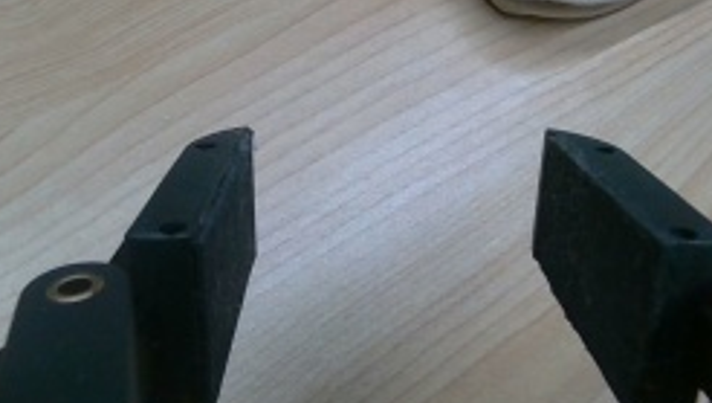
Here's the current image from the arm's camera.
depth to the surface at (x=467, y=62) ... 7.5 inches.
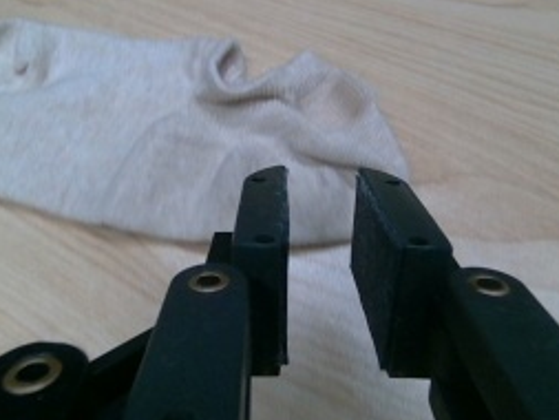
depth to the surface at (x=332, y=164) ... 6.2 inches.
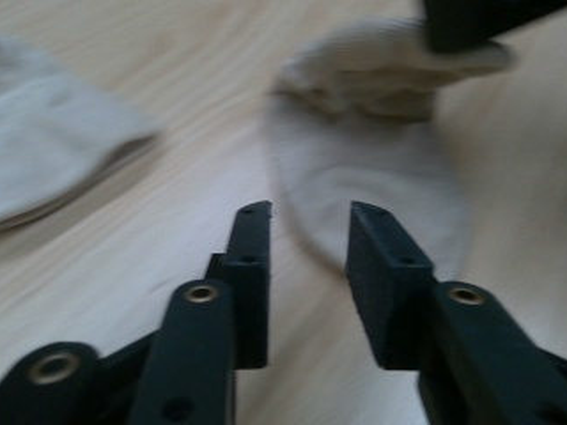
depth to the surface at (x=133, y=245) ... 5.7 inches.
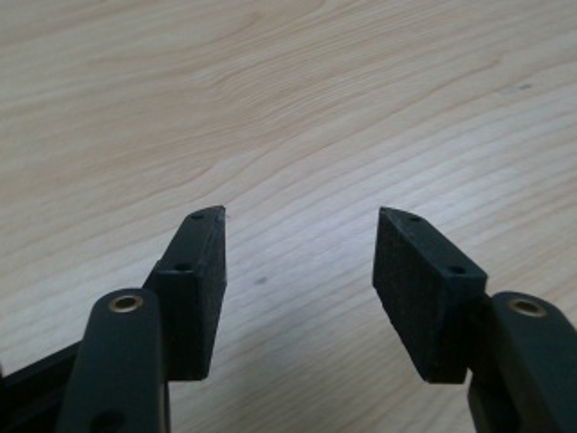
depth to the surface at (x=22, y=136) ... 6.8 inches.
